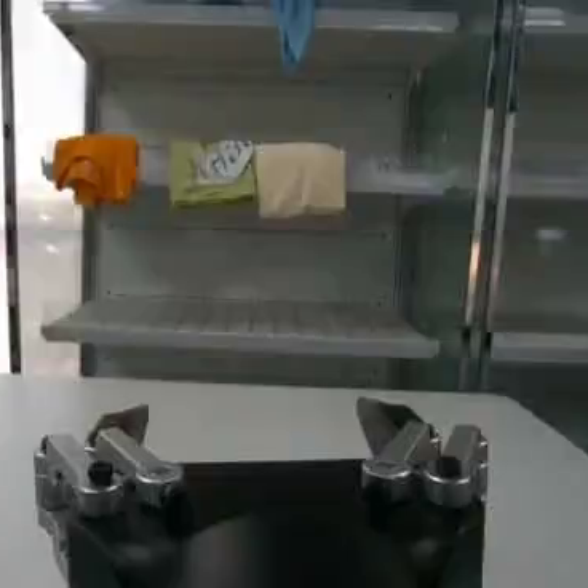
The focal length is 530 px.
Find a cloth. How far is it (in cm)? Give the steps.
Position in the image: (299, 168)
Endpoints: (258, 181), (344, 181)
Size in pixels = 344 - 258 = 86 px
Real size ~ 18.6 cm
Distance = focal length * real size / size in pixels = 530 * 18.6 / 86 = 114.6 cm
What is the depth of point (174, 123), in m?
1.528
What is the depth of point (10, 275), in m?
1.101
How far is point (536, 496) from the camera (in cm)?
41.9
